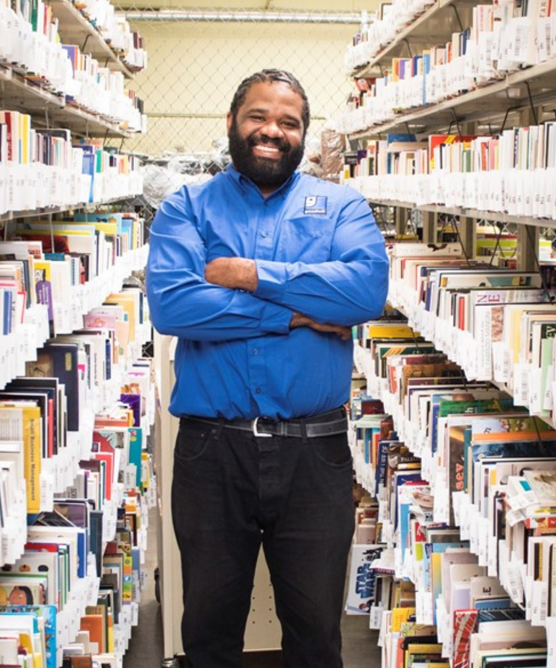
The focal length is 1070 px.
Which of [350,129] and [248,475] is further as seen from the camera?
[350,129]

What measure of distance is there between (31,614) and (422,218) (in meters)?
4.46

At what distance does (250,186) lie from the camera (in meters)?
3.20

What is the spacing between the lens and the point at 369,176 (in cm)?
627

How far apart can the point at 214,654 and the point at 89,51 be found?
411 cm

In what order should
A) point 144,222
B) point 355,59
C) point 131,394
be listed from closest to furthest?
point 131,394, point 355,59, point 144,222

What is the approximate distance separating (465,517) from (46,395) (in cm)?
129

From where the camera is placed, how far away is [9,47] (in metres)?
2.89

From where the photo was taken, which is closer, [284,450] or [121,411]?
[284,450]

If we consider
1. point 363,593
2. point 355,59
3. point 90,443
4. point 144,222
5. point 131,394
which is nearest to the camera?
point 90,443

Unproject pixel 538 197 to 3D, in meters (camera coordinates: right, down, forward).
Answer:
(0.66, -0.35, 2.71)

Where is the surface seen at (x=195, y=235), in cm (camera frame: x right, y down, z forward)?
(-24, -29, 312)

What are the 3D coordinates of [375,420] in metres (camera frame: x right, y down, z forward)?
(0.47, 0.42, 5.23)

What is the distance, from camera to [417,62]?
494cm

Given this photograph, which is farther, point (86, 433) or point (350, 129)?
point (350, 129)

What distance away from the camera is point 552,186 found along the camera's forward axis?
8.42 feet

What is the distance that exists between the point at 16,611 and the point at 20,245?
1153 millimetres

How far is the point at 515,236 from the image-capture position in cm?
700

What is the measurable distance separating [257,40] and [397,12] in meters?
8.48

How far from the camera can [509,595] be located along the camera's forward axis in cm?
300

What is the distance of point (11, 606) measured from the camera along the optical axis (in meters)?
2.91

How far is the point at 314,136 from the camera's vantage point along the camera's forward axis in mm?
10035

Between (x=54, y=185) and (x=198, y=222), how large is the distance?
2.55 feet
